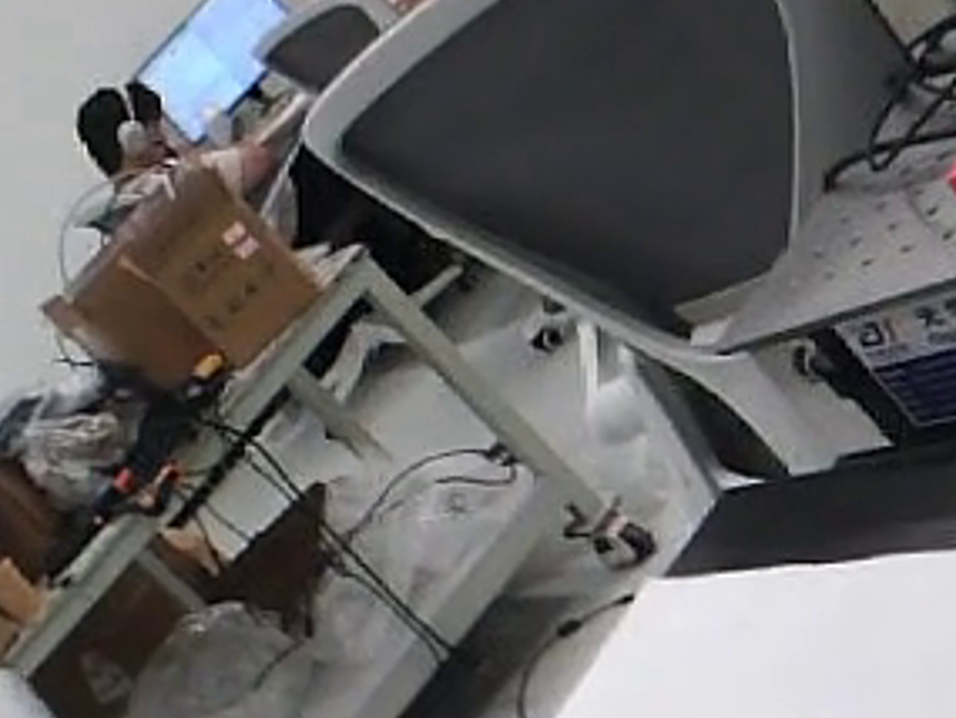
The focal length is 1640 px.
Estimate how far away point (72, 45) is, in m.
3.658
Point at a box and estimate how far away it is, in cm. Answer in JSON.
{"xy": [192, 276], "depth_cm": 215.4}
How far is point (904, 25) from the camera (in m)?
0.985
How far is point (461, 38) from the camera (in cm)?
107.5
